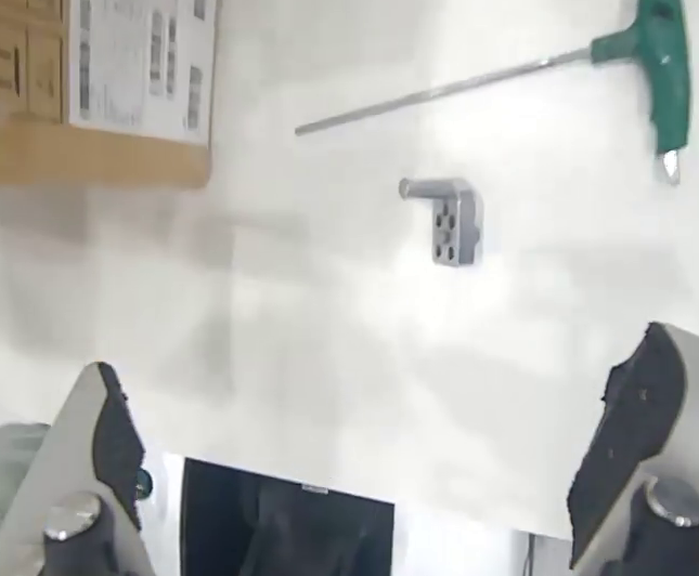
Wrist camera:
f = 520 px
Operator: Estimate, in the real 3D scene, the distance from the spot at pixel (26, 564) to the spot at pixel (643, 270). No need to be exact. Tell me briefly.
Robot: ~25cm
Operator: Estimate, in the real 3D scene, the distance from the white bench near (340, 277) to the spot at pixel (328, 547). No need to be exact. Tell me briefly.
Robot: ~45cm
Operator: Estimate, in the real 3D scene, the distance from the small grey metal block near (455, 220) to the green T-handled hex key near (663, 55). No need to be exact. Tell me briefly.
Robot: ~11cm
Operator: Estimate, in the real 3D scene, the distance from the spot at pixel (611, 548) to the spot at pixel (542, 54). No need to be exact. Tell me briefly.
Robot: ~23cm
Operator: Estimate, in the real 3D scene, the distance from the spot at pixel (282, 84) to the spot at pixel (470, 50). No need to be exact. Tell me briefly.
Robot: ~10cm
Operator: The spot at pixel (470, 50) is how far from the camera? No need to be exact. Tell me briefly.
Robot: Looks like 25cm.
